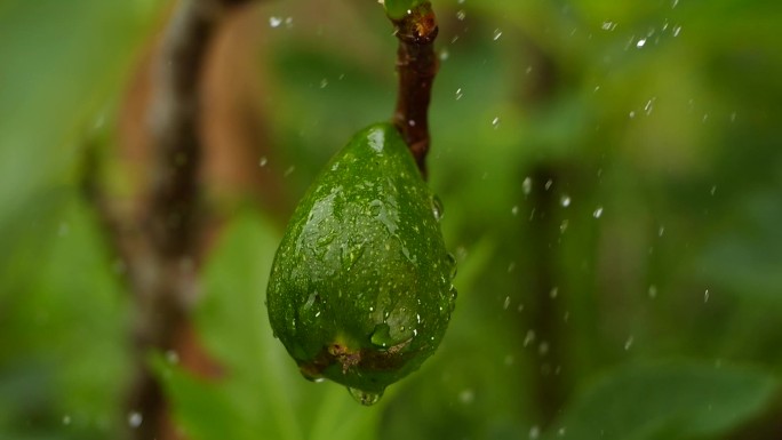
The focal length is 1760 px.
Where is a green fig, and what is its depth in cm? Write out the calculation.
Location: (362, 270)
Opposite edges: (351, 391), (381, 124)
Apparent size = √((381 - 351)² + (391 - 124)²) = 269 px
Real size ≈ 4.9 cm
Distance from the camera = focal length · real size / apparent size = 1760 · 4.9 / 269 = 32.1 cm
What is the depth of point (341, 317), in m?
0.314
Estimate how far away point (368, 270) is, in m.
0.315
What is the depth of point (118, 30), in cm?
33.9
